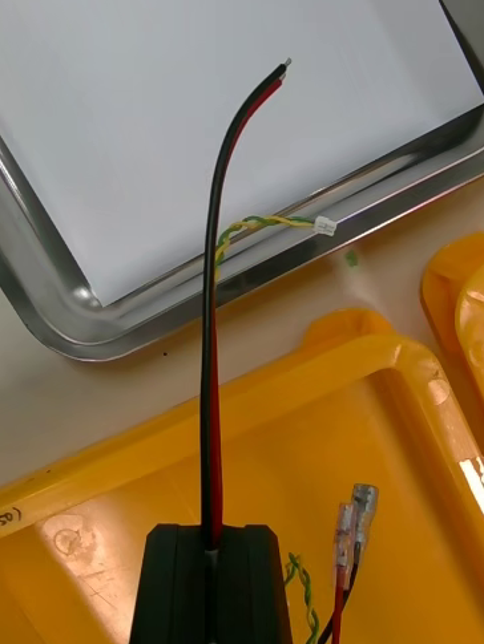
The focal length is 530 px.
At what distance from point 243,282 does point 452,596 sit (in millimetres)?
235

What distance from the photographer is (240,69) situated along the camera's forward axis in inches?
9.46

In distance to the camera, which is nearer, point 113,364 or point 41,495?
point 41,495

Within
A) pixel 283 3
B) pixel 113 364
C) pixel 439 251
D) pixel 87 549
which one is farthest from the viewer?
pixel 87 549

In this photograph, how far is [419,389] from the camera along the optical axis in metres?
0.22

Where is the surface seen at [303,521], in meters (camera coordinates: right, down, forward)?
(0.036, 0.115, 0.314)

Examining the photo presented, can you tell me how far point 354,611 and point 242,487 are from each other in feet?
0.35

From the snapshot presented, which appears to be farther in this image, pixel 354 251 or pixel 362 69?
pixel 354 251

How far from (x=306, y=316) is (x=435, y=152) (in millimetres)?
102

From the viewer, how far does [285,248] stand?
241mm

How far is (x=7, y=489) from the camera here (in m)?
0.30

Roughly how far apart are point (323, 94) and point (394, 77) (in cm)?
3.3

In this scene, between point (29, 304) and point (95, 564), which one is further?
point (95, 564)

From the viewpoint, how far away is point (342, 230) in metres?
0.23

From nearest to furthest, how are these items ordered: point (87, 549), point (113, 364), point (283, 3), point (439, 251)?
point (283, 3) < point (439, 251) < point (113, 364) < point (87, 549)

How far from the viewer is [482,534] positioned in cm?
23.9

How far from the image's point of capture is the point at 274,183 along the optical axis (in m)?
0.26

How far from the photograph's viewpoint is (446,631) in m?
0.33

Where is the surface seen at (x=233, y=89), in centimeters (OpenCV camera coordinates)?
(-0.4, -11.1, 24.3)

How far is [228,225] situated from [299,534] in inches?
7.32

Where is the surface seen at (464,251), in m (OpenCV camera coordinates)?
(0.106, -0.034, 0.254)

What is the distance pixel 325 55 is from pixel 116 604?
0.34 m

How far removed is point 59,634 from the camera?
13.55 inches
